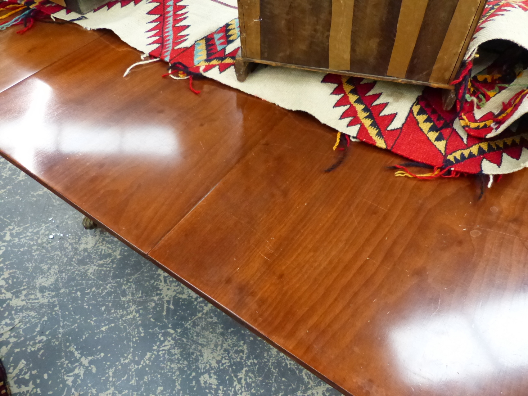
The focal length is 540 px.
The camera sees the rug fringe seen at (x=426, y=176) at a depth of 95.2 centimetres.
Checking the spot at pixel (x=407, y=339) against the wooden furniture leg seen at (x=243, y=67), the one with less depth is the spot at pixel (x=407, y=339).
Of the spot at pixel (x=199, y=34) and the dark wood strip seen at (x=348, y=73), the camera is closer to the dark wood strip seen at (x=348, y=73).
